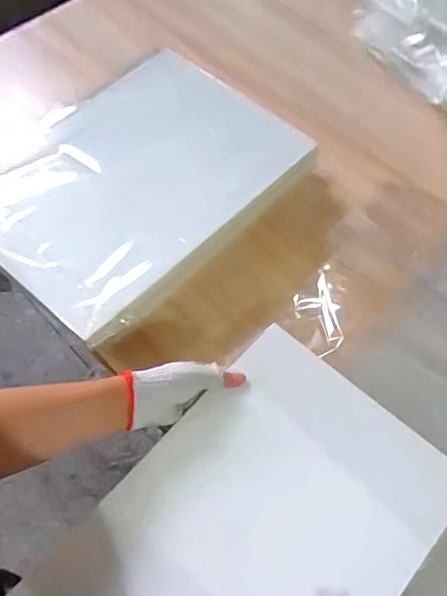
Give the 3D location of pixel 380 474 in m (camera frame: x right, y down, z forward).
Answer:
(0.174, 0.198, 0.489)

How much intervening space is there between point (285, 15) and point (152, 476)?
33.32 inches

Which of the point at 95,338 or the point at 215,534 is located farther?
the point at 95,338

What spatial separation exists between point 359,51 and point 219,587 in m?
0.93

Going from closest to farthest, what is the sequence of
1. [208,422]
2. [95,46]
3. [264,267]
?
[208,422], [264,267], [95,46]

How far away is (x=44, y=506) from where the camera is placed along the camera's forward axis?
0.46 metres

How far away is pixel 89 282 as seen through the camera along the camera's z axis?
2.017ft

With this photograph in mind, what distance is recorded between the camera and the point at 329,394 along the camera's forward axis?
0.53 m

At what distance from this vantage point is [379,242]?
71.1 cm

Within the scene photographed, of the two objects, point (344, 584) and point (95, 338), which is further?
point (95, 338)

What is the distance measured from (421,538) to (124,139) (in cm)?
64.1

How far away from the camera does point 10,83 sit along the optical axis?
1.00 metres

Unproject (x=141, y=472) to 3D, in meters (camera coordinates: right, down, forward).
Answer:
(-0.091, 0.197, 0.500)

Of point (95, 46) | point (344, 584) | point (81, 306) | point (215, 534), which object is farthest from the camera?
point (95, 46)

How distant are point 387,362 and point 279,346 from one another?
16.0cm

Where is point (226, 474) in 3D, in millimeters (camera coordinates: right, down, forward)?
(3, 204, 508)

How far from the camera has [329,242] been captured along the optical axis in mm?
708

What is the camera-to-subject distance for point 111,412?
1.564ft

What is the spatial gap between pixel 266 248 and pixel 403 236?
0.20 m

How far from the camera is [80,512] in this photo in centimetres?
47.2

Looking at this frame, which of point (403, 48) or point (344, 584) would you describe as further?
point (403, 48)

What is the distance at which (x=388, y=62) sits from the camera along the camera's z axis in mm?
927

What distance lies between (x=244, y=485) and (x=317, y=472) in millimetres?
84
